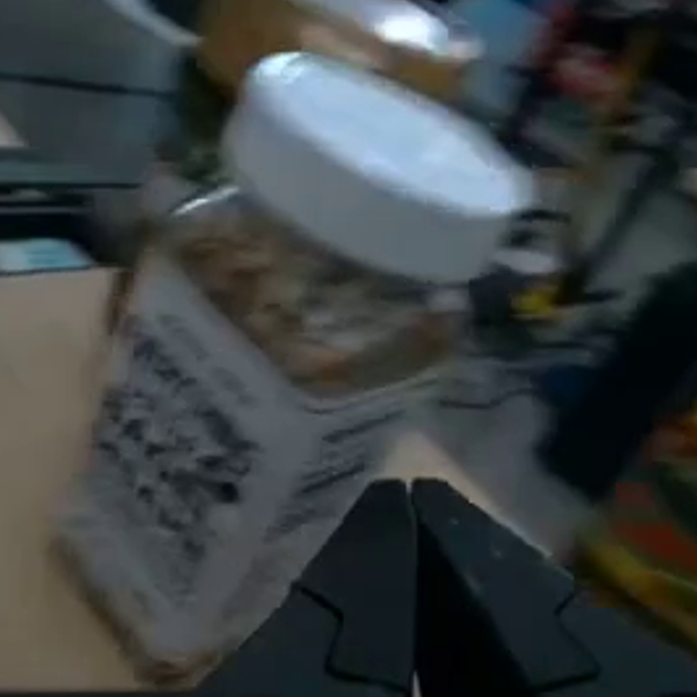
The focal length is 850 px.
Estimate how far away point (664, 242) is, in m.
2.931
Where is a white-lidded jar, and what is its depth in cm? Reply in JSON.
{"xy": [289, 326], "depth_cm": 12.4}
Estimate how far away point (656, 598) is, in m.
0.163
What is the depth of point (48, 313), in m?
0.237
